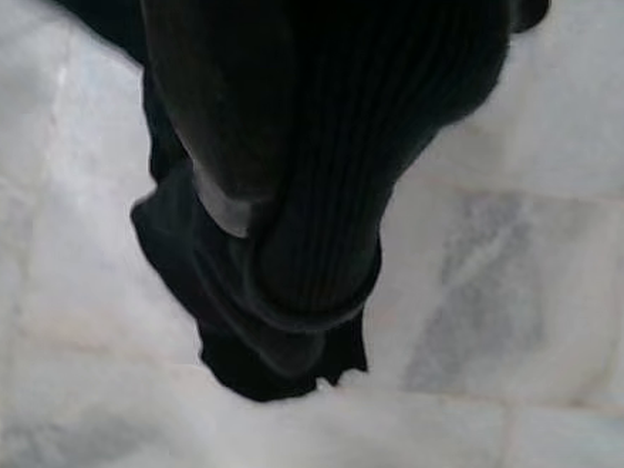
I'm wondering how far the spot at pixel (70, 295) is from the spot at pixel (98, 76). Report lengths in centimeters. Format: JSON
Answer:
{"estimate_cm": 23.7}
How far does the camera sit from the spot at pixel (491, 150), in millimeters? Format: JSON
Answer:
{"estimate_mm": 672}
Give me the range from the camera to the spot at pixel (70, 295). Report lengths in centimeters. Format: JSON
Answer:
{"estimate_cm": 60.3}
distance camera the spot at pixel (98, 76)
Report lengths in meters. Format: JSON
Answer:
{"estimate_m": 0.600}
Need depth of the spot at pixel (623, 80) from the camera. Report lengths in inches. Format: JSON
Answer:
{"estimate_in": 27.2}
